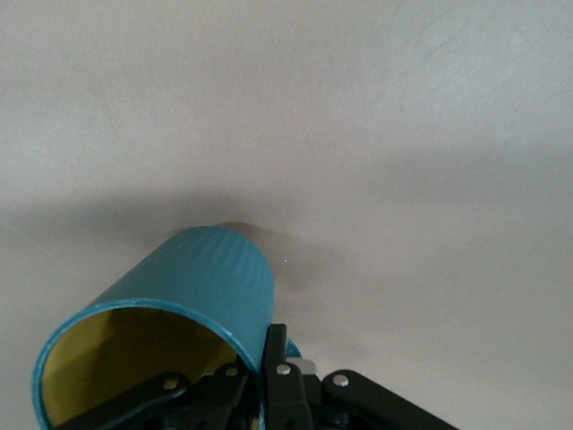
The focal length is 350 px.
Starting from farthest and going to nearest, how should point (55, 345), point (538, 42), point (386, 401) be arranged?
1. point (538, 42)
2. point (55, 345)
3. point (386, 401)

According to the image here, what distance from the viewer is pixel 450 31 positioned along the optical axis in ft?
0.599

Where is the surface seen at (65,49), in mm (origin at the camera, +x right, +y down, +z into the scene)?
(-126, -94, 194)

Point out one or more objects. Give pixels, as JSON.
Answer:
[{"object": "cup", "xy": [179, 313]}]

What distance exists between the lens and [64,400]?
136 millimetres

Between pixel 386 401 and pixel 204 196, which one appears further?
pixel 204 196

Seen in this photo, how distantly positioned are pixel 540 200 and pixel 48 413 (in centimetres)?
25.7

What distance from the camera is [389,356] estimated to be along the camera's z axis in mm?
221

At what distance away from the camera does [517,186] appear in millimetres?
196

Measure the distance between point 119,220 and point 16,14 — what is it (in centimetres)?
12.5

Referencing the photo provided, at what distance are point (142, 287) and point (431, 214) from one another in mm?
159

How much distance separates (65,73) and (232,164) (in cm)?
10.9

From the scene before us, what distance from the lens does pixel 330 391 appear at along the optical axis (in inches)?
4.17

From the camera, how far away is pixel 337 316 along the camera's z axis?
0.218 meters

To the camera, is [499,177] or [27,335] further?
[27,335]

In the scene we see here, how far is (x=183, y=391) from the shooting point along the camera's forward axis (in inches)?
4.24

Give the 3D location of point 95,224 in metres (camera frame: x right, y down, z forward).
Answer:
(-0.121, 0.005, 0.215)

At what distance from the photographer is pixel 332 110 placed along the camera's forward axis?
0.632ft
